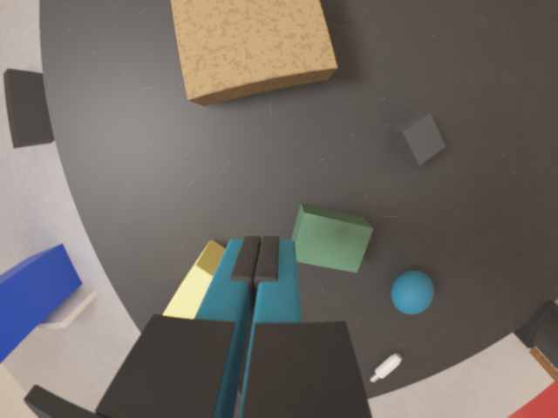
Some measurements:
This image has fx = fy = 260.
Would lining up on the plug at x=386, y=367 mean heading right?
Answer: Yep
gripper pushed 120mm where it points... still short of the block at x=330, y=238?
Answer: Nope
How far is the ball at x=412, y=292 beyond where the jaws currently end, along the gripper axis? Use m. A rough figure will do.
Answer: ~0.06m
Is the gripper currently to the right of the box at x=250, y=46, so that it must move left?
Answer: Yep
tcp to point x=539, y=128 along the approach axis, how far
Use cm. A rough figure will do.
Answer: ~9cm
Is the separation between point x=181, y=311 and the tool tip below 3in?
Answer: Nope
